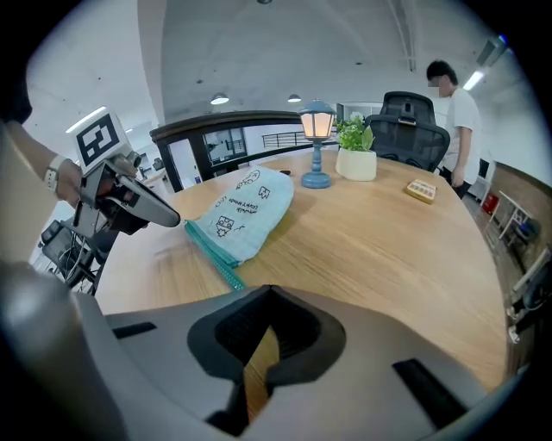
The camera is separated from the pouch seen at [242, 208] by 7.1 inches.
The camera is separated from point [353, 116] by 10.5 inches.
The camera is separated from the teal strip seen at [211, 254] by 5.6 inches.
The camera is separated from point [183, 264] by 5.6 inches.
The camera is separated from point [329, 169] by 16.0 inches.
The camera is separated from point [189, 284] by 4.7 inches.
